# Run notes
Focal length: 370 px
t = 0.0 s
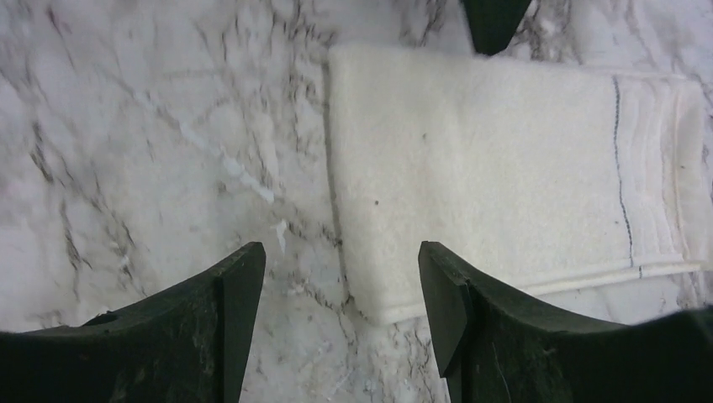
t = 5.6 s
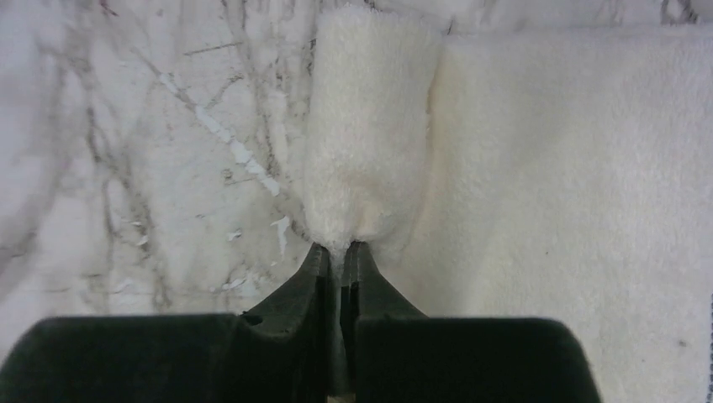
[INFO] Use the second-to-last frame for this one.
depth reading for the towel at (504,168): 25.1 centimeters
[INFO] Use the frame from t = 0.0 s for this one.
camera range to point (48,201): 17.0 centimeters
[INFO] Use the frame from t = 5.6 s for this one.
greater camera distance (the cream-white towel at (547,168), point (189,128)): Point (189,128)
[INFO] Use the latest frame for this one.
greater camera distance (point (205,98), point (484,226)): Point (205,98)
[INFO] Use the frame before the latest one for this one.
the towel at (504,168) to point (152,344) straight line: 23.7 centimeters
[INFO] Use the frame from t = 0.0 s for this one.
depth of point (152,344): 6.6 centimeters
